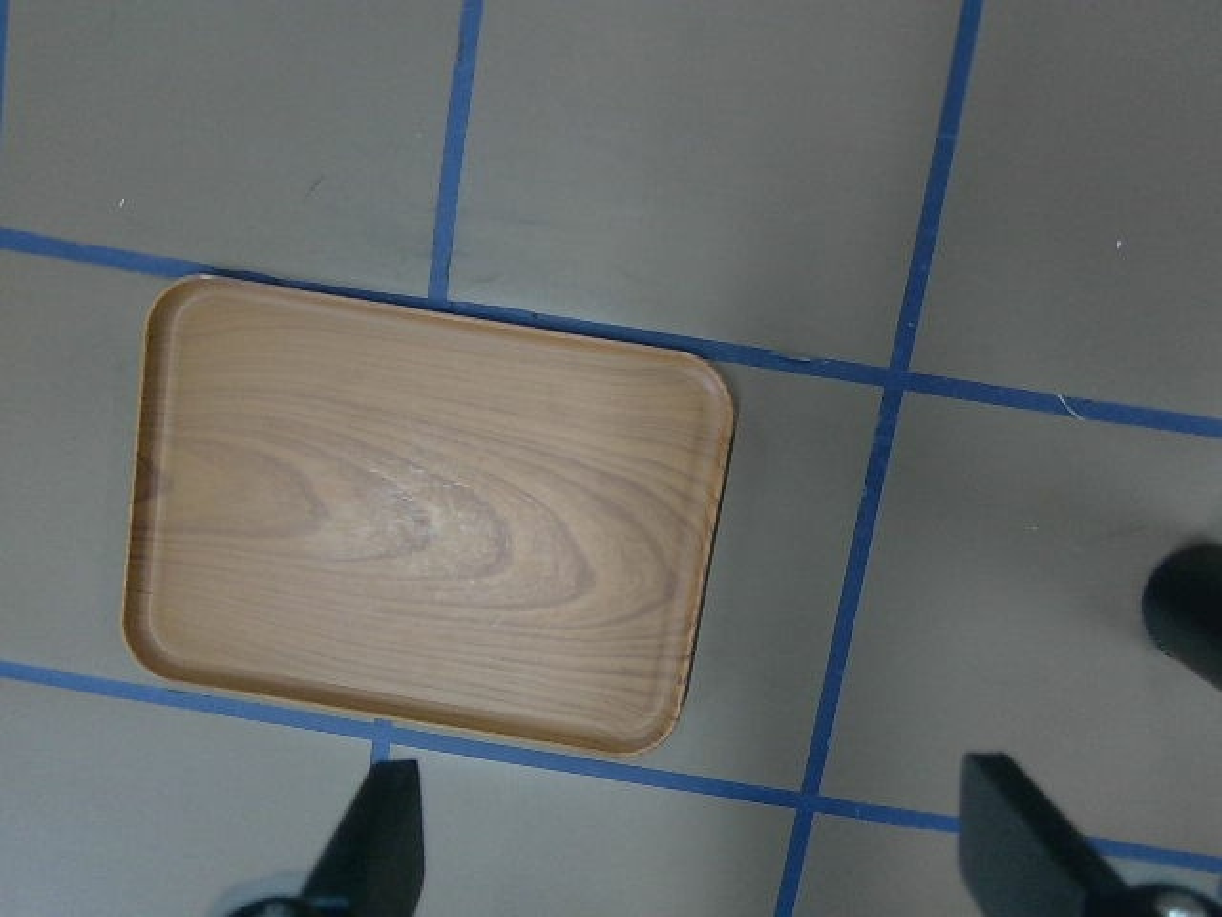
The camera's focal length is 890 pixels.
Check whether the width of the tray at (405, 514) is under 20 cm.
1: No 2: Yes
1: No
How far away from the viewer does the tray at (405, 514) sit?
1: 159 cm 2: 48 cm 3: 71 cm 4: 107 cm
2: 48 cm
